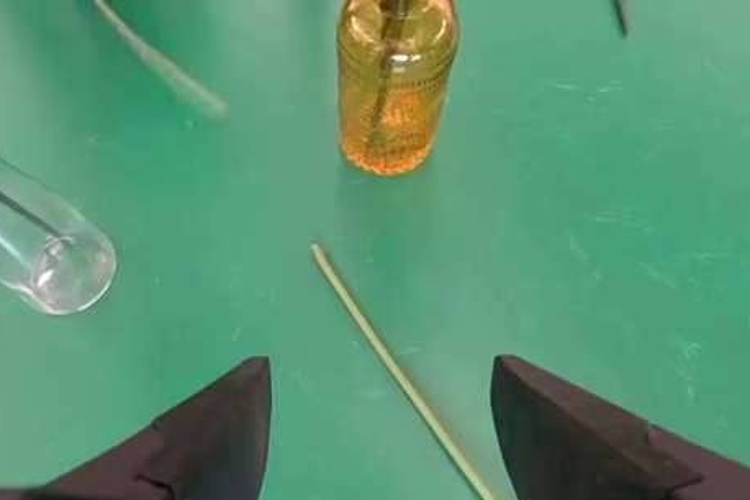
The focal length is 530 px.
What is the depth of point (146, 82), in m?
0.388
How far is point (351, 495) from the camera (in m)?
0.274
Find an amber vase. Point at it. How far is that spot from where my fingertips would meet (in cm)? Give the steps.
Where the fingertips would meet: pixel (383, 381), depth ≈ 10.9 cm
Amber vase: pixel (395, 86), depth ≈ 27.7 cm
Ahead = object depth − fingertip depth = 27.7 − 10.9 = 16.8 cm
Right of the fingertips ≈ 2.3 cm
Down from the fingertips ≈ -12.5 cm
Total distance = √(ahead² + right² + down²) = √(16.8² + 2.3² + (-12.5)²) = 21.1 cm
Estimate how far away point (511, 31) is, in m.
0.392
